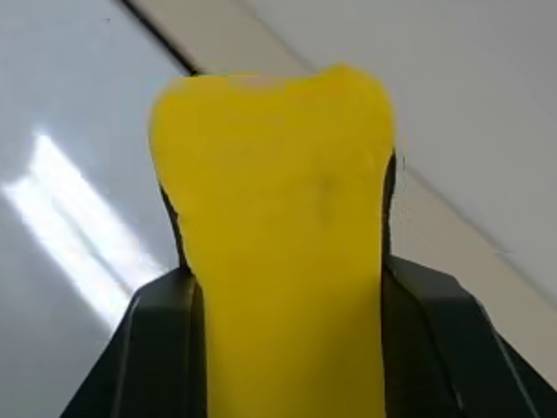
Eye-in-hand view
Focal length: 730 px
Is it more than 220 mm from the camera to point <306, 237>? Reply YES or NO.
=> NO.
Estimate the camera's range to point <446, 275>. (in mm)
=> 91 mm.
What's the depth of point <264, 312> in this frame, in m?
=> 0.09 m.
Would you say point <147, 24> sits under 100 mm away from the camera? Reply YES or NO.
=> NO.
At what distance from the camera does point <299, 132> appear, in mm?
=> 96 mm.
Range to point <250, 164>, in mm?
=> 95 mm.
